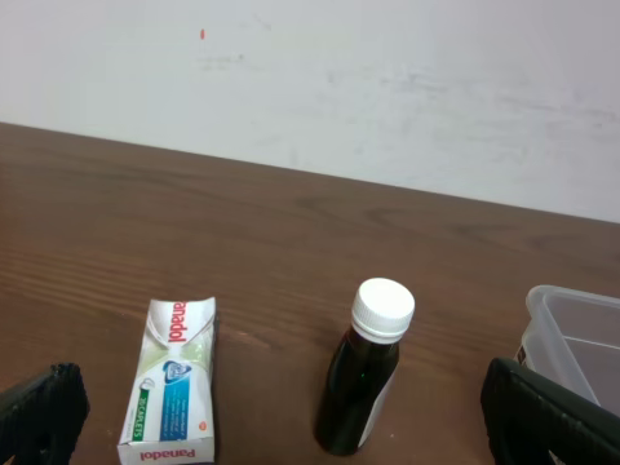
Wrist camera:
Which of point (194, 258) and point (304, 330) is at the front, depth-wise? Point (304, 330) is closer.
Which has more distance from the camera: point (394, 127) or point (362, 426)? That's point (394, 127).
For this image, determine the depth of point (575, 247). Somewhere near 0.55 metres.
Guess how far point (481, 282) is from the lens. It's roughly 0.45 metres from the lens.
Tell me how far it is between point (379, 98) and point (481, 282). 0.28 metres
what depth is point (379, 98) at I'd estimate 0.58 metres.
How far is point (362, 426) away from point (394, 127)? Straight line: 0.44 metres.
